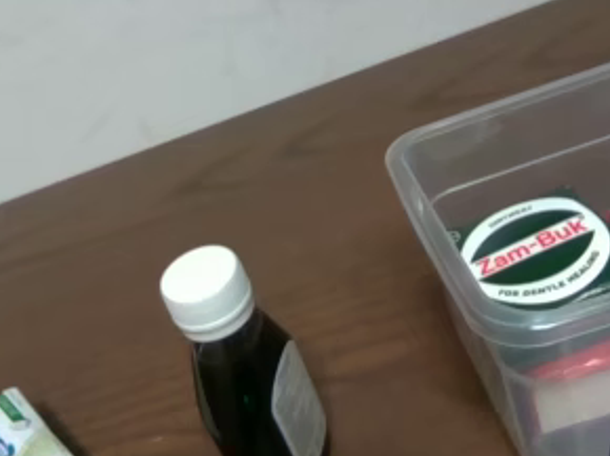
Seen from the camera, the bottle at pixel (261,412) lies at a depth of 25.3 cm.
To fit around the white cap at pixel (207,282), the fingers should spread 2.9 cm.
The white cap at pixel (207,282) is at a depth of 23.8 cm.
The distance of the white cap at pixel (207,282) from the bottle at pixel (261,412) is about 5.6 cm.
